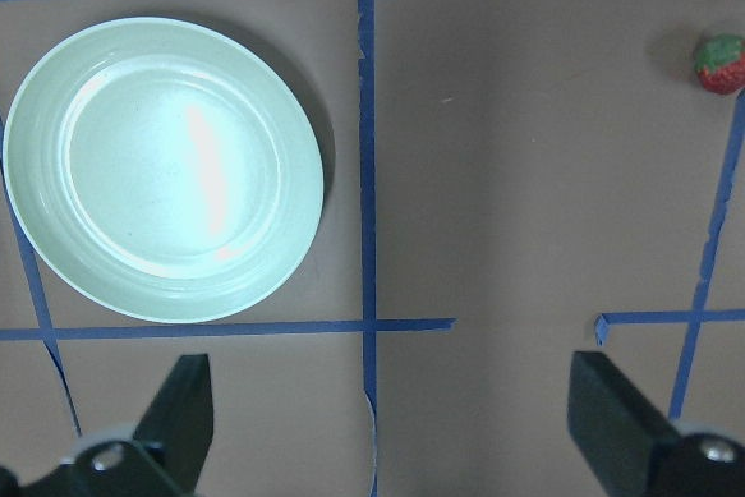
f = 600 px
jaw tip to the plate @ [164, 170] distance (meters):
0.270
